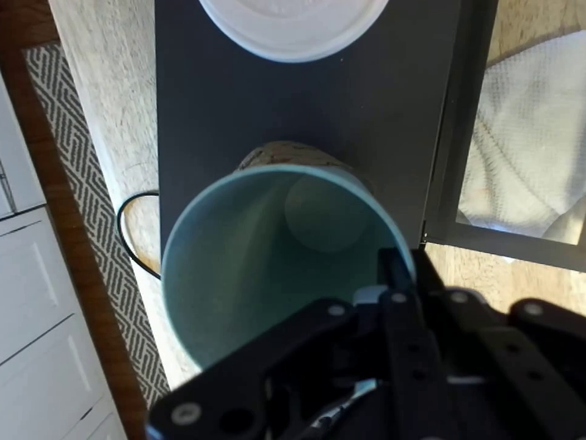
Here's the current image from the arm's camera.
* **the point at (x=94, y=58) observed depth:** 0.547 m
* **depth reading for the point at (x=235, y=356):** 0.102 m
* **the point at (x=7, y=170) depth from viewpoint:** 1.482 m
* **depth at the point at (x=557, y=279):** 0.503 m
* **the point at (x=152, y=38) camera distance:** 0.524 m
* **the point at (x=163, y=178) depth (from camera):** 0.345 m
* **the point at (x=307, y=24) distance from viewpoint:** 0.181 m
